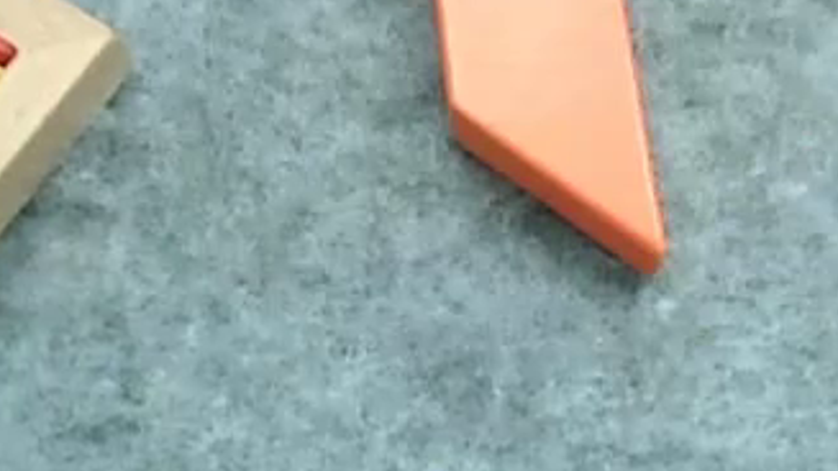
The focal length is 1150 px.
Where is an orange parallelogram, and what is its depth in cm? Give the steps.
Position in the image: (544, 34)
Endpoints: (439, 54), (628, 23)
Size in pixels = √((628 − 439)² + (54 − 23)²) = 192 px
Actual size ≈ 2.6 cm
Depth = focal length × actual size / size in pixels = 1150 × 2.6 / 192 = 15.6 cm
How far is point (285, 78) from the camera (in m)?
0.164
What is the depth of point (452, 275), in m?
0.155
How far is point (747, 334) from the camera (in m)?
0.152
